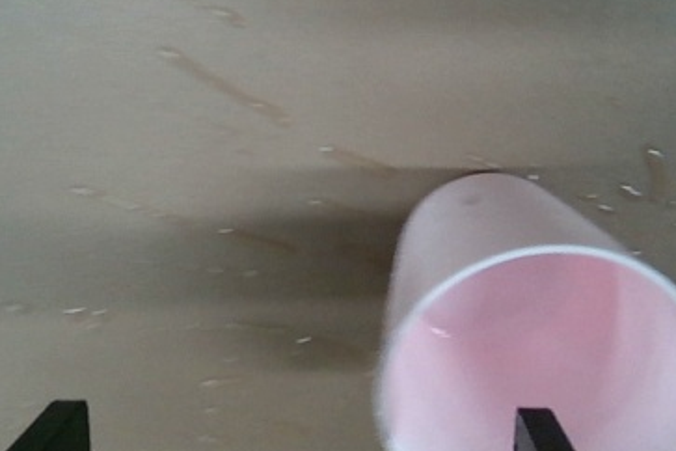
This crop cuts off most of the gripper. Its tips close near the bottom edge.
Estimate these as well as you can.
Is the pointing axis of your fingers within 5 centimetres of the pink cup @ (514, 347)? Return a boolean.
False
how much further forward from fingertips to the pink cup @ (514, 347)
7.7 centimetres.
